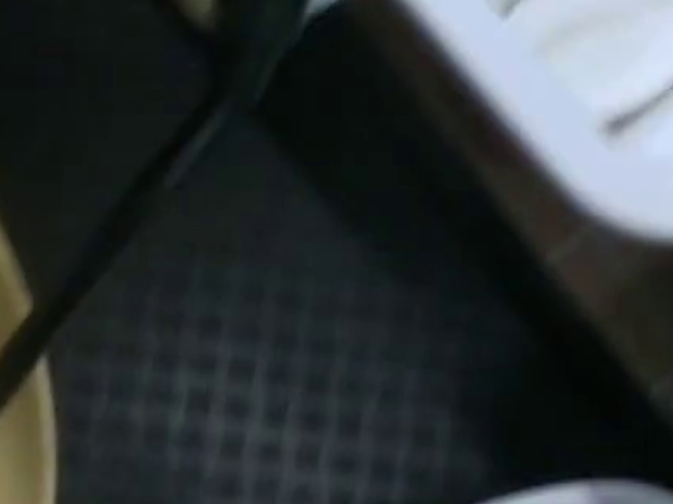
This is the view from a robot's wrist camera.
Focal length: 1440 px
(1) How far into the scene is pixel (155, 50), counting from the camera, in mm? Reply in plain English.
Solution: From where the picture was taken, pixel (155, 50) is about 389 millimeters away.
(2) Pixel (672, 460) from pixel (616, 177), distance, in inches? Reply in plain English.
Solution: The segment joining pixel (672, 460) and pixel (616, 177) has a length of 4.2 inches.
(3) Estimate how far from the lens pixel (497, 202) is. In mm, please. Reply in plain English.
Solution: Seen from the camera, pixel (497, 202) lies at a depth of 398 millimeters.
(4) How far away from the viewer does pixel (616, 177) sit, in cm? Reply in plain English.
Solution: From where the picture was taken, pixel (616, 177) is about 32.0 centimeters away.
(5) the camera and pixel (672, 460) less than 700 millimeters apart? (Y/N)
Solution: Y
